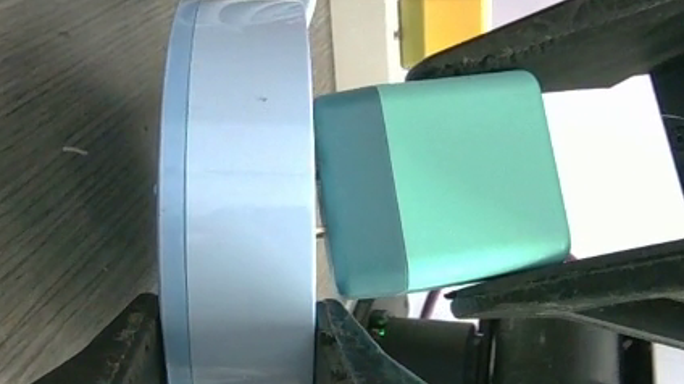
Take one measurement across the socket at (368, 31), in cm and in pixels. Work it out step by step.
True span ≈ 3.4 cm
Endpoints: (333, 34), (399, 30)
Span in the image = √((399 − 333)² + (34 − 30)²) = 66 px
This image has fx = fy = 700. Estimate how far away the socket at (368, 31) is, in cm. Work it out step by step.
Distance from the camera = focal length × true span / span in the image = 700 × 3.4 / 66 = 36.1 cm
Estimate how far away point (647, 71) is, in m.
0.170
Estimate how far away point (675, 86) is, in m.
0.172
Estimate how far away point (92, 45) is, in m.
0.188
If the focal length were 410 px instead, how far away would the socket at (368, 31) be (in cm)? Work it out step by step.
Distance from the camera = focal length × true span / span in the image = 410 × 3.4 / 66 = 21.1 cm
